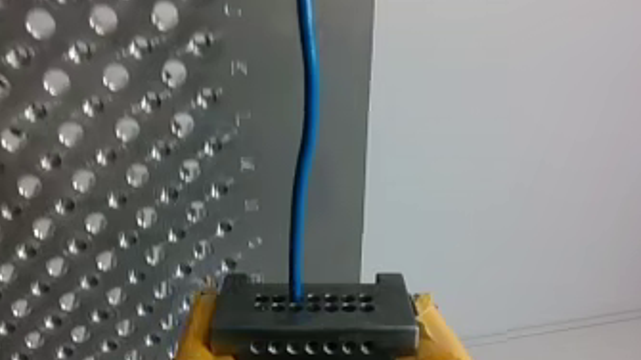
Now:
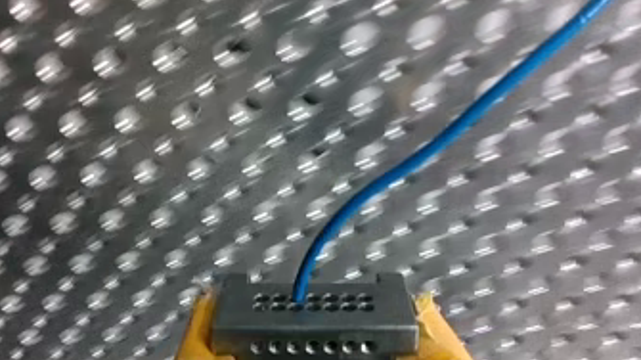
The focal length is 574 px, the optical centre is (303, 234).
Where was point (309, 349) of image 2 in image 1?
moved
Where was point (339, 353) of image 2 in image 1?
moved
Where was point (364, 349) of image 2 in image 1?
moved
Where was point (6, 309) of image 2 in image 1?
out of view
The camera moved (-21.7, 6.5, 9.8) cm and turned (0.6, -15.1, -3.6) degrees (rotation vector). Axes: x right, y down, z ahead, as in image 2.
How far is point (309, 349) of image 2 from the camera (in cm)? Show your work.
In image 1: it moved, so can't triangulate
Depth by eye ≈ 11.7 cm
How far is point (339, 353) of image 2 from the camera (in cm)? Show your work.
In image 1: it moved, so can't triangulate
Depth by eye ≈ 11.6 cm
